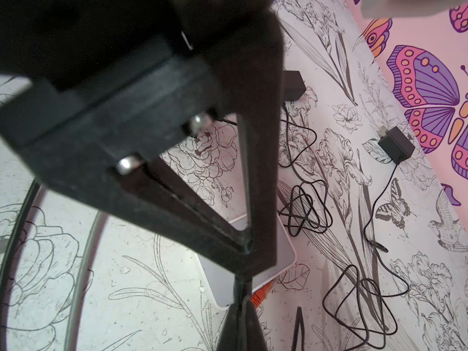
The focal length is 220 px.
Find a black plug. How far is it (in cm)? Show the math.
Pixel: (396, 144)
Edge pixels: (386, 133), (407, 158)
Apparent span = √((407 - 386)² + (158 - 133)²) = 33 px
Physical span ≈ 5.4 cm
Distance from the camera = focal length · physical span / apparent span = 220 · 5.4 / 33 = 36.0 cm
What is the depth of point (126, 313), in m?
0.20
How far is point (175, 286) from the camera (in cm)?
21.5
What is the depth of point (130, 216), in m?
0.06
